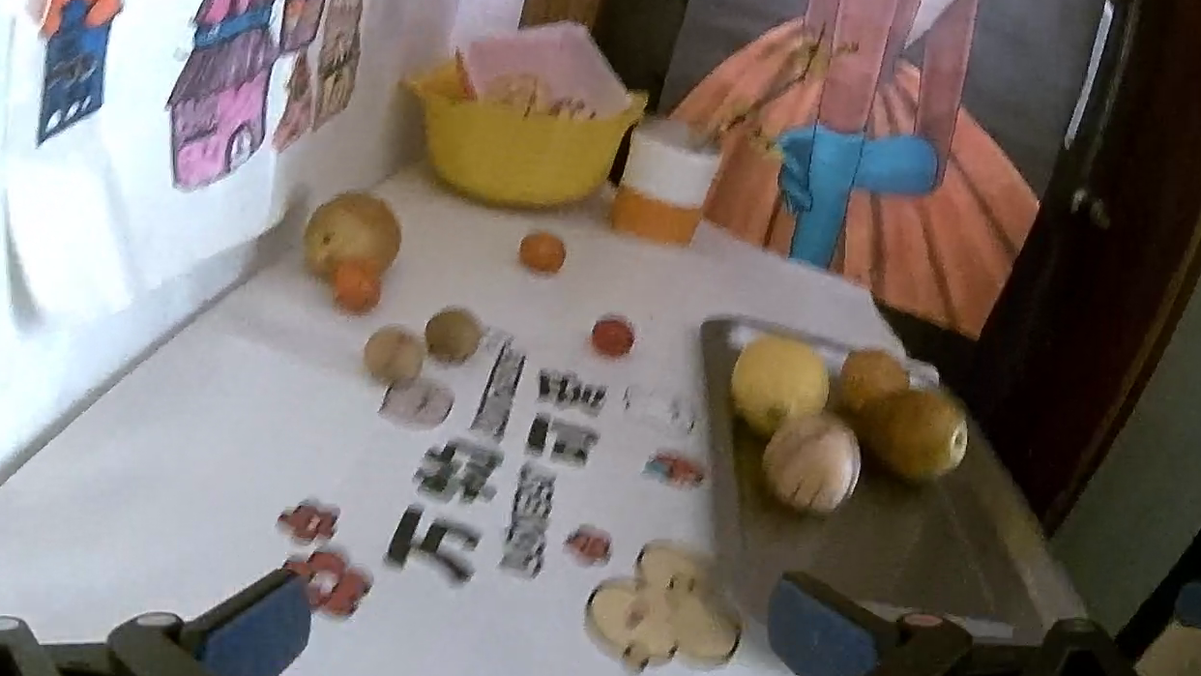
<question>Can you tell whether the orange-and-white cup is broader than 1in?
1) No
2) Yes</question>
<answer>2)</answer>
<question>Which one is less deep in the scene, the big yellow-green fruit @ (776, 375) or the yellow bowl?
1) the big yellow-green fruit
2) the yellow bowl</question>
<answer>1)</answer>
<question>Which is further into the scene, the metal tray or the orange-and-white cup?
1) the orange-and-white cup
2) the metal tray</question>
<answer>1)</answer>
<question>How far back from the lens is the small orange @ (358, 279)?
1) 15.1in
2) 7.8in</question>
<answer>1)</answer>
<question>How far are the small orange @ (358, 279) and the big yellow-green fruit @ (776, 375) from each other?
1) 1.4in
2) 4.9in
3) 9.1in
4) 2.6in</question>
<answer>3)</answer>
